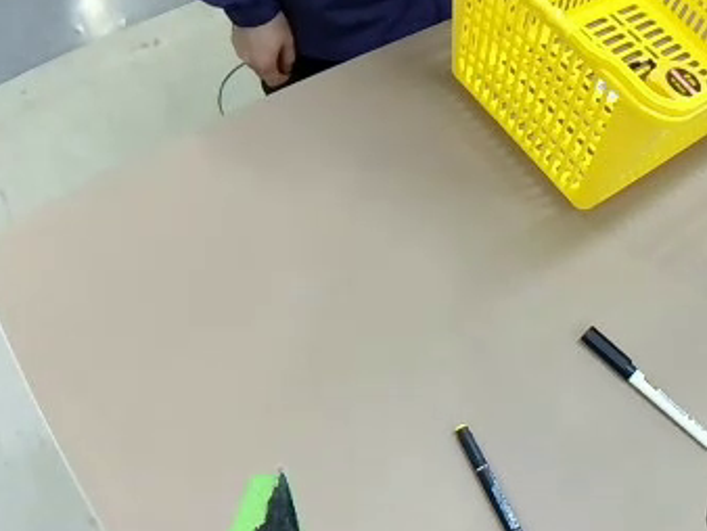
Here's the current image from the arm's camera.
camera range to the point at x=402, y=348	22.2 in
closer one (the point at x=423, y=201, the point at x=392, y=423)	The point at x=392, y=423
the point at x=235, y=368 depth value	21.6 in
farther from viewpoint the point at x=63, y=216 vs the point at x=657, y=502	The point at x=63, y=216
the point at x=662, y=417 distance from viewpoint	21.7 in
